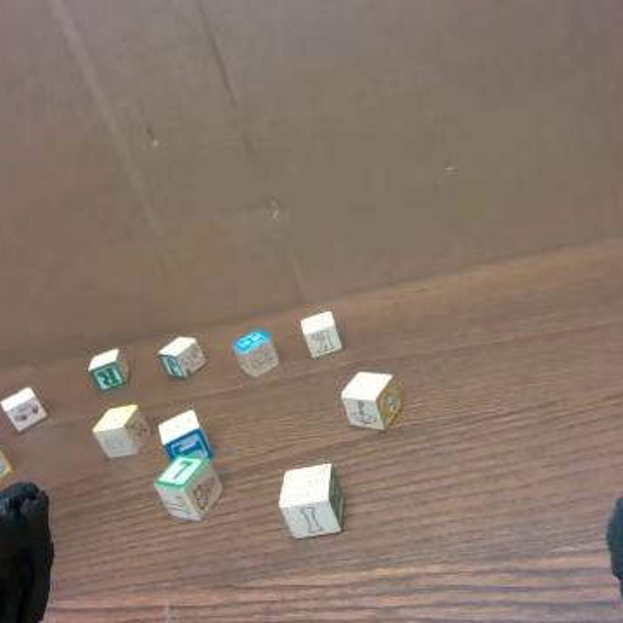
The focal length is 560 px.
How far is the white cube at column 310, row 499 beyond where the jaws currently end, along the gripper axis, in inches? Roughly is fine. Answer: around 7 in
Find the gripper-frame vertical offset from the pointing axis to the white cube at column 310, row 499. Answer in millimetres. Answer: down by 164 mm
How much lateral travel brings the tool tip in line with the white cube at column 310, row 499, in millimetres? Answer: left by 20 mm
